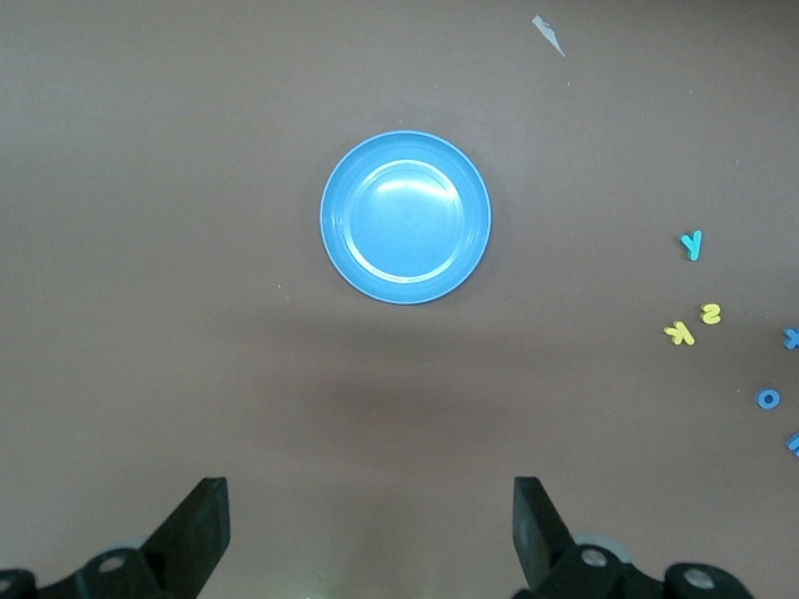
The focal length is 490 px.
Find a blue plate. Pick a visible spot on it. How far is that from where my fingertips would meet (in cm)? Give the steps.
Where the fingertips would meet: at (372, 487), depth ≈ 16.4 cm
Blue plate: at (406, 206), depth ≈ 56.8 cm
Ahead = object depth − fingertip depth = 56.8 − 16.4 = 40.4 cm
Right of the fingertips ≈ 1.4 cm
Down from the fingertips ≈ -17.8 cm
Total distance = √(ahead² + right² + down²) = √(40.4² + 1.4² + (-17.8)²) = 44.2 cm
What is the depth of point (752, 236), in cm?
56.5
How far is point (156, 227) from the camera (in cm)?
59.3
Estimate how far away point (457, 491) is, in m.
0.633
